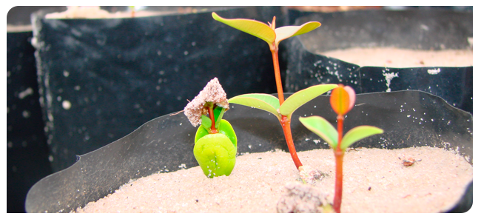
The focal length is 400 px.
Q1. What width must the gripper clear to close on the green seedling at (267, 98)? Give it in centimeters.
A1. 4.1 cm.

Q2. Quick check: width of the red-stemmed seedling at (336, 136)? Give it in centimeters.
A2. 2.5 cm.

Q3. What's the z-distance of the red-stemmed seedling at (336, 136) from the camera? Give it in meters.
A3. 0.122 m.

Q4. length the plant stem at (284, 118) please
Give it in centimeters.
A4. 4.8 cm.

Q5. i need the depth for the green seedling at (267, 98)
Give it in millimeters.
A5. 157 mm.

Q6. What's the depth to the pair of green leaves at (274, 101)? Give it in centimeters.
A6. 15.5 cm.

